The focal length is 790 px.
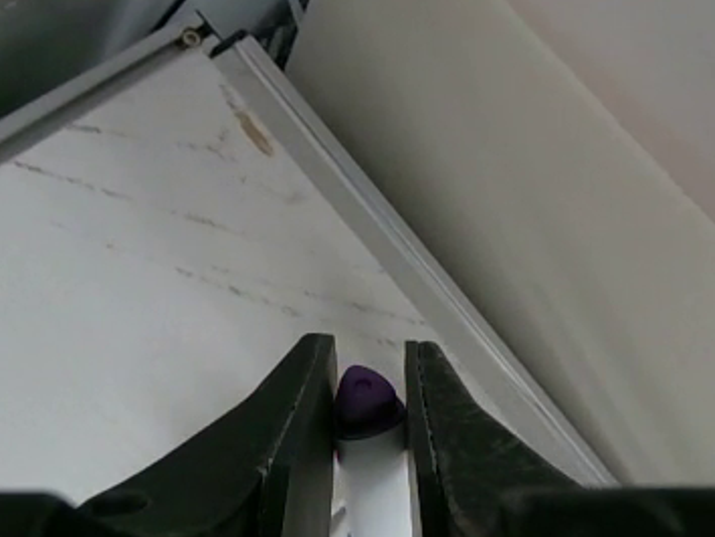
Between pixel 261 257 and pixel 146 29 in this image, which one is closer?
pixel 261 257

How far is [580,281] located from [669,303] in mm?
56

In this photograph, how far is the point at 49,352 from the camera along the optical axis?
0.372 metres

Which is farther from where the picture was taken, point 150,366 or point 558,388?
point 558,388

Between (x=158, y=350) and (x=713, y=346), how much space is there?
0.969 feet

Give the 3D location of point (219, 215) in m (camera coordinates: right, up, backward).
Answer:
(-0.075, 0.029, -0.436)

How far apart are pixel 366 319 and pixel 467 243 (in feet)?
0.335

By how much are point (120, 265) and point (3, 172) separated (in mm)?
69

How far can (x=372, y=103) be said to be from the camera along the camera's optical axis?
0.519m

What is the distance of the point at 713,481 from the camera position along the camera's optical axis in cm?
48.4

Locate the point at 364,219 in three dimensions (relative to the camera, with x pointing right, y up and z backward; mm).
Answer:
(5, 31, -497)

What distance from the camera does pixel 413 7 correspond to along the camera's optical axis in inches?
17.73

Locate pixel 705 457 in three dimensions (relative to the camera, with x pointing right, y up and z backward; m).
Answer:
(0.216, -0.117, -0.477)

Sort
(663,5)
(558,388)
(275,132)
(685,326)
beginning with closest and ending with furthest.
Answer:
(663,5) → (685,326) → (275,132) → (558,388)

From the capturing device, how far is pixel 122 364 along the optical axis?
1.268 feet

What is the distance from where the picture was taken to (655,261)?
16.55 inches

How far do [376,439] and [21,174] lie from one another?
0.308 meters

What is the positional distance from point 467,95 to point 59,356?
25.9 centimetres

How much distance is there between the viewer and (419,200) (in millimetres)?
536

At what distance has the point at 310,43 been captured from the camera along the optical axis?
53.2 centimetres

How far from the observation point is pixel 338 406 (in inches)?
5.62

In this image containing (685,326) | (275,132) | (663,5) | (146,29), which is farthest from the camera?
(146,29)
